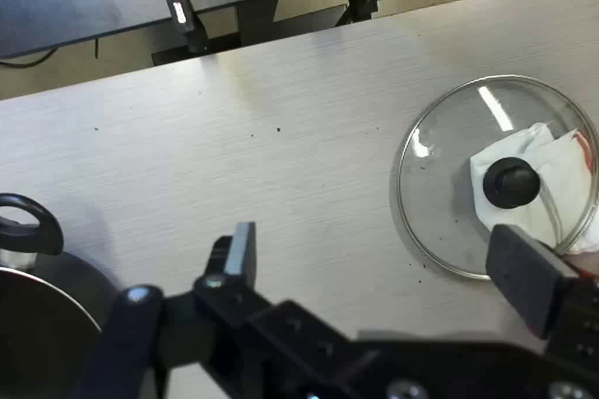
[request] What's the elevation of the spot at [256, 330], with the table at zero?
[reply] Around 42.5 cm.
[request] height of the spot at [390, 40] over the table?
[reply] Around 0.0 cm.
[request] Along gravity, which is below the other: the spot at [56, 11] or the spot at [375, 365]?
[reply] The spot at [56, 11].
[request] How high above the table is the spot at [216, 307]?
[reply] Around 41.1 cm.
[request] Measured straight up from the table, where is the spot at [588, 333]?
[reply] Around 43.2 cm.
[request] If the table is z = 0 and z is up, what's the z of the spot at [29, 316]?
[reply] Around 2.8 cm.
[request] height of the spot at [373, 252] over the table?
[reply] Around 0.0 cm.
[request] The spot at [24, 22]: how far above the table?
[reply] Around 1.9 cm.
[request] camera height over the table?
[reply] Around 50.8 cm.
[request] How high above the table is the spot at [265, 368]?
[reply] Around 42.6 cm.
